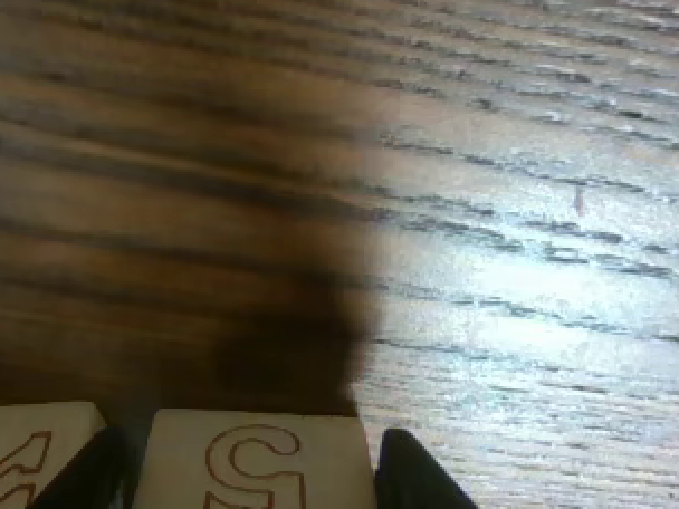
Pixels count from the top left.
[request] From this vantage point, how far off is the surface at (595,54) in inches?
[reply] Approximately 3.1 in.
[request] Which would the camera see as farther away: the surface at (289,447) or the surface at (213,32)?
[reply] The surface at (289,447).
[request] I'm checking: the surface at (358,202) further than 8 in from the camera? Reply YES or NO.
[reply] NO.
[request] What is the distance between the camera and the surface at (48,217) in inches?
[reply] Approximately 3.4 in.
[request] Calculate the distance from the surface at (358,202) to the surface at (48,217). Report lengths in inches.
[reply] Approximately 1.5 in.
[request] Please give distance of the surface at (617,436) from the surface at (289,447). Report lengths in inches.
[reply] Approximately 2.0 in.
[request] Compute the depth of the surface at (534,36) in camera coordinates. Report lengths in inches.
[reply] Approximately 3.0 in.
